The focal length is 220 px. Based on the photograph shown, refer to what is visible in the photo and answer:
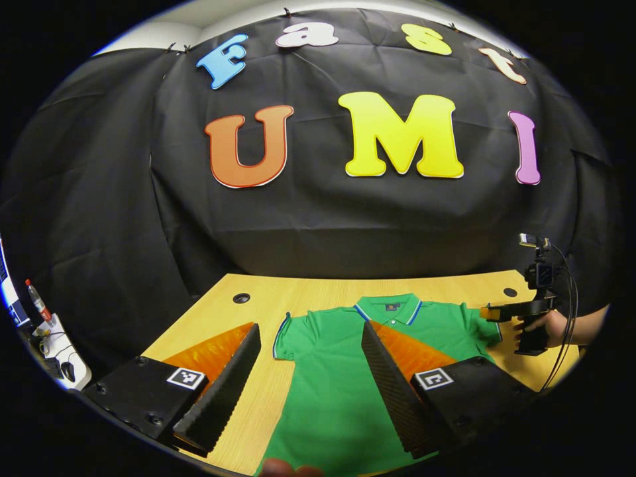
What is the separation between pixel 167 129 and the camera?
0.49 metres

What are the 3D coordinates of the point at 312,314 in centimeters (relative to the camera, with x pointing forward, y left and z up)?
(45.0, 1.2, -19.4)

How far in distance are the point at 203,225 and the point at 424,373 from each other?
70.3 centimetres

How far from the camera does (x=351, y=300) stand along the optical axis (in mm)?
506

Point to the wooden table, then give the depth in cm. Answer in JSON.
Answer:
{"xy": [265, 297], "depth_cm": 53.5}

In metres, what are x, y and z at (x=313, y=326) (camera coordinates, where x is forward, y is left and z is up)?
(0.412, 0.009, -0.212)

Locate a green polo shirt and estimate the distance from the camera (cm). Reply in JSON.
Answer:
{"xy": [332, 390], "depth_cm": 24.6}

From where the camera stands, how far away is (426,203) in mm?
496

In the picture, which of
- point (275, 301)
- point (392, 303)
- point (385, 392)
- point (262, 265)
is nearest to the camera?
point (385, 392)

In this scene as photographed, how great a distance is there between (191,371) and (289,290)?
20.22 inches

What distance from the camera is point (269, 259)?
2.094ft

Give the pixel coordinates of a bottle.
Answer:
(37,301)

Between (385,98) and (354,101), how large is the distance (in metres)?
0.09

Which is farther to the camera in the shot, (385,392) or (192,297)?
(192,297)

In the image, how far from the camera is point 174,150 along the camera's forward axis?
0.53 m

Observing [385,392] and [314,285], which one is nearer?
[385,392]

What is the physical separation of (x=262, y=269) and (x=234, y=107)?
610 mm

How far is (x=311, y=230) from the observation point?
0.58 m

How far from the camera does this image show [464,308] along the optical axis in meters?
0.38

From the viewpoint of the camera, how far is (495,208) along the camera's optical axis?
0.46 meters
